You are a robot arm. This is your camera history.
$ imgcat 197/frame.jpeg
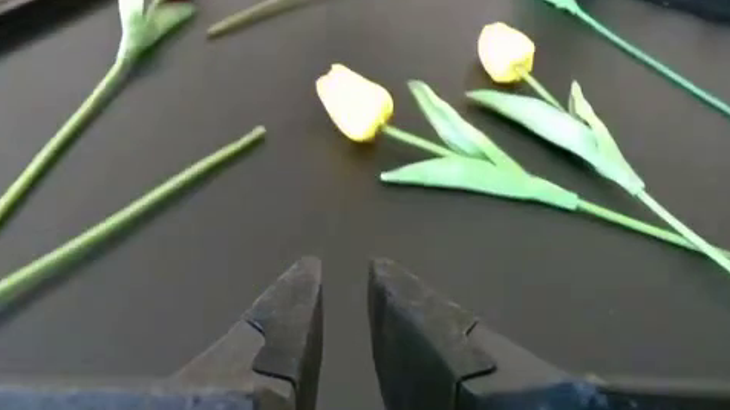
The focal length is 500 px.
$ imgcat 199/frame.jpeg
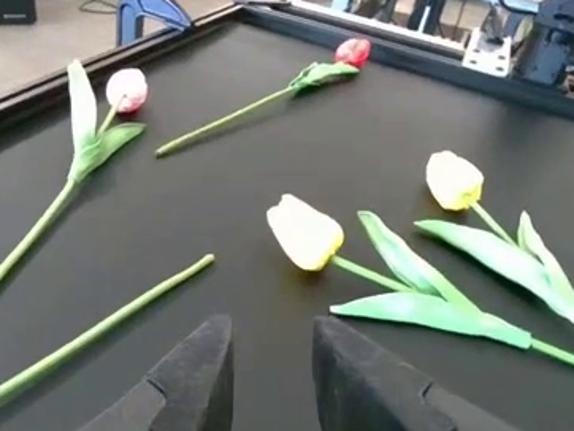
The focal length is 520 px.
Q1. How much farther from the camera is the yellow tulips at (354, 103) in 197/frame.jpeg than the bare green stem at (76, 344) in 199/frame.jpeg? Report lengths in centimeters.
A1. 4.0 cm

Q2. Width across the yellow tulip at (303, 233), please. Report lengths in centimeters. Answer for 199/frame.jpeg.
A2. 4.2 cm

